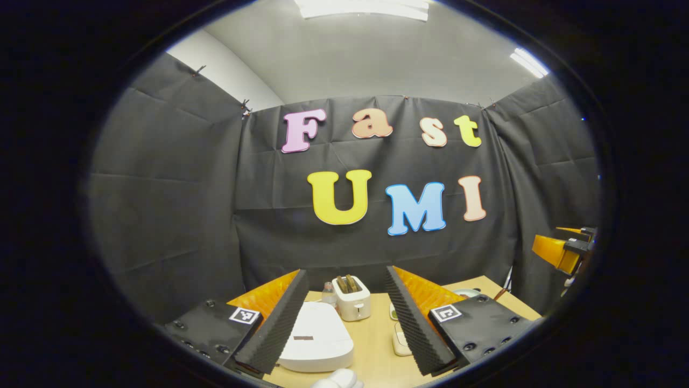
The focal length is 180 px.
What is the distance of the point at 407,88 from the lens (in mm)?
2058

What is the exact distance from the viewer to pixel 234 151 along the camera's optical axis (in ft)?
3.423

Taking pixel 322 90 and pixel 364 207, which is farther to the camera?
pixel 322 90

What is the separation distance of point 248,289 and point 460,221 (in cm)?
153.0

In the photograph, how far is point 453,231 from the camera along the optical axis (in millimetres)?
889

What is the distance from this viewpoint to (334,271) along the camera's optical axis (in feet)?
3.088

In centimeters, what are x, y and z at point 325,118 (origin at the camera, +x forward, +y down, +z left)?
(108.3, -60.7, 12.9)

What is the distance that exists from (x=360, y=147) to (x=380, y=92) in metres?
2.068

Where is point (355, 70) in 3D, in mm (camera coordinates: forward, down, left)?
(1848, -2035, -159)

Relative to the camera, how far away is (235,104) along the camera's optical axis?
3.288ft

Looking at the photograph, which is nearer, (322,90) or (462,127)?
(462,127)

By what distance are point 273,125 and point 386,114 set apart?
816 mm

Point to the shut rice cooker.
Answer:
(317,340)

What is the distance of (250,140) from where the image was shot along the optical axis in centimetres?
109.8

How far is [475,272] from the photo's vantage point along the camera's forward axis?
828mm

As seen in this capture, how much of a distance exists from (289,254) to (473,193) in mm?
1252

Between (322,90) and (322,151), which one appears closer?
(322,151)

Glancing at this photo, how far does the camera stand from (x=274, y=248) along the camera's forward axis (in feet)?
3.195
